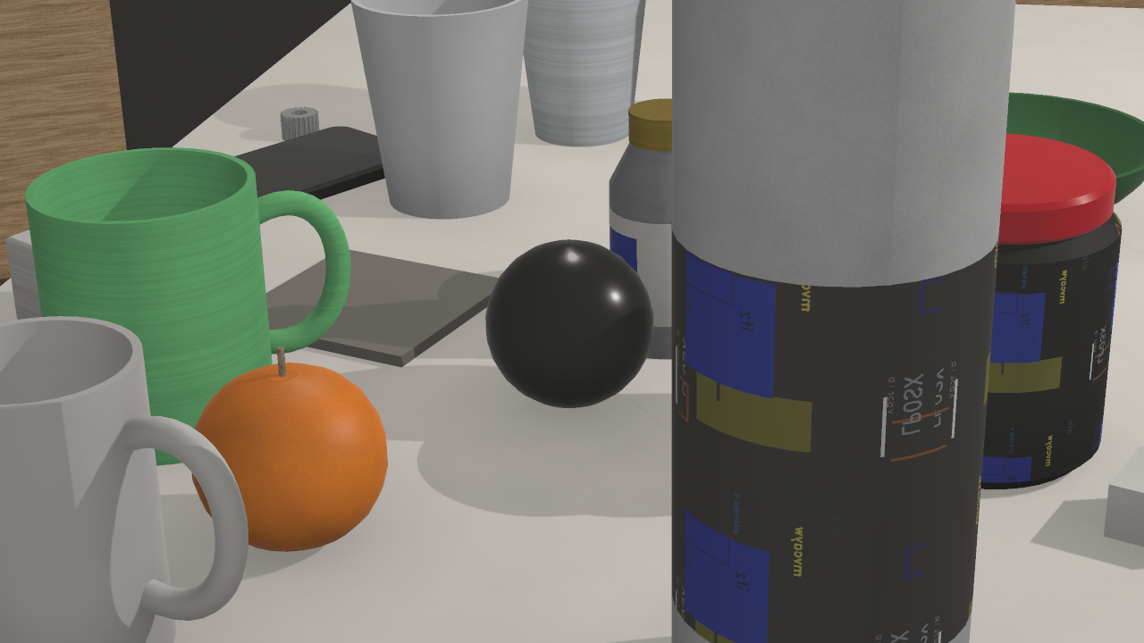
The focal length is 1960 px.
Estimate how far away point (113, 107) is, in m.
3.38
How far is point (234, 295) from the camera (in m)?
0.74
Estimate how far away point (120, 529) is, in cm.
59.3
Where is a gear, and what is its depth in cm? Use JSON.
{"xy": [298, 122], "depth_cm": 109.3}
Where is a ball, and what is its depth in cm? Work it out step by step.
Pixel: (569, 323)
Edge pixels: (510, 264), (628, 382)
Apparent size = sqrt((628 - 510)**2 + (382 - 264)**2) = 167 px
Actual size ~ 6.5 cm
Depth = focal length * actual size / apparent size = 1960 * 6.5 / 167 = 76.3 cm
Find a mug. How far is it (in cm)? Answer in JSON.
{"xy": [96, 492], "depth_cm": 58.2}
